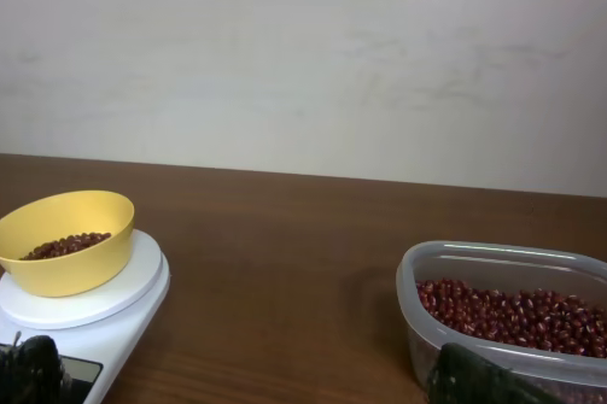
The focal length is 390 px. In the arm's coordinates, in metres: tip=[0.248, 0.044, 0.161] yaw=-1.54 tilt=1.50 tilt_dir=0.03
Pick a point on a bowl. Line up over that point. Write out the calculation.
Bowl: pixel (62, 241)
Going straight down, the gripper lands: below the picture
Gap right in the picture ≈ -0.188 m
Gap up in the picture ≈ 0.255 m
Picture right, in the arm's axes = (cos(yaw), sin(yaw)) = (cos(-1.54), sin(-1.54)) = (0.031, -1.000)
Picture up, in the arm's axes = (-sin(yaw), cos(yaw)) = (1.000, 0.031)
Move = gap right × picture right + gap up × picture up = -0.188 × (0.031, -1.000) + 0.255 × (1.000, 0.031) = (0.249, 0.196) m
Target = tip + move = (0.248, 0.044) + (0.249, 0.196) = (0.497, 0.240) m
Distance to move = √(0.249² + 0.196²) = 0.317 m
Lined up to begin with (within 0.02 m)? 0.317 ≥ 0.02, so no
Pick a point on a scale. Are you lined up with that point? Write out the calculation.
Scale: pixel (97, 316)
Going straight down, the gripper lands: below the picture
Gap right in the picture ≈ -0.126 m
Gap up in the picture ≈ 0.166 m
Picture right, in the arm's axes = (cos(yaw), sin(yaw)) = (cos(-1.54), sin(-1.54)) = (0.031, -1.000)
Picture up, in the arm's axes = (-sin(yaw), cos(yaw)) = (1.000, 0.031)
Move = gap right × picture right + gap up × picture up = -0.126 × (0.031, -1.000) + 0.166 × (1.000, 0.031) = (0.162, 0.131) m
Target = tip + move = (0.248, 0.044) + (0.162, 0.131) = (0.410, 0.175) m
Distance to move = √(0.162² + 0.131²) = 0.208 m
Lined up (within 0.02 m)? 0.208 ≥ 0.02, so no
